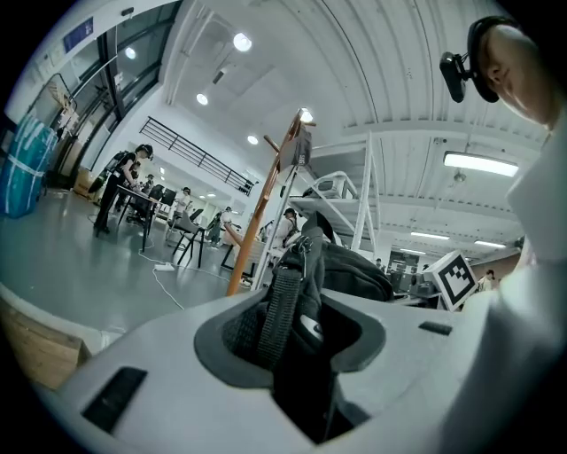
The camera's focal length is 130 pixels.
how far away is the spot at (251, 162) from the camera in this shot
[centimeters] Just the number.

627

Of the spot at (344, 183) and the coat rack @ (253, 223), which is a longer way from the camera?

spot at (344, 183)

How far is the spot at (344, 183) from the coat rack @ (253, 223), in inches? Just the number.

26

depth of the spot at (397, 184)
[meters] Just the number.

2.21

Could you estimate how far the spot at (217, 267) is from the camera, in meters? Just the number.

2.28

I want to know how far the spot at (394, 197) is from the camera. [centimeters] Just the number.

258

